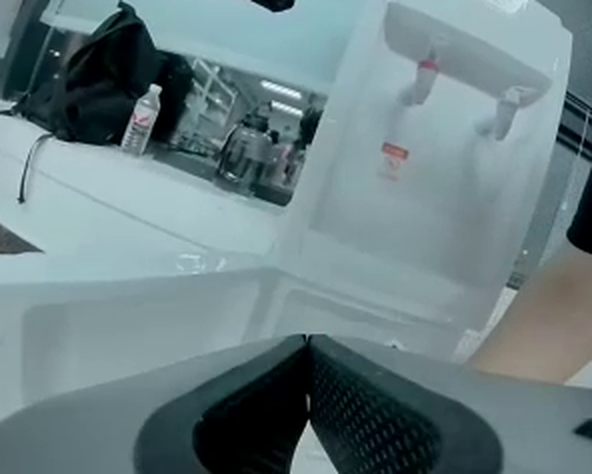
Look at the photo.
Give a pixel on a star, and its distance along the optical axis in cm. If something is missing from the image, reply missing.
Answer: missing
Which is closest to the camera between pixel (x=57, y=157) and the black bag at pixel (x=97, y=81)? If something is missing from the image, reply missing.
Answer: It's pixel (x=57, y=157).
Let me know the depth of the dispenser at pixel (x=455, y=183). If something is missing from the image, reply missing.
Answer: Around 37.5 centimetres.
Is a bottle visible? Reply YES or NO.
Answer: YES.
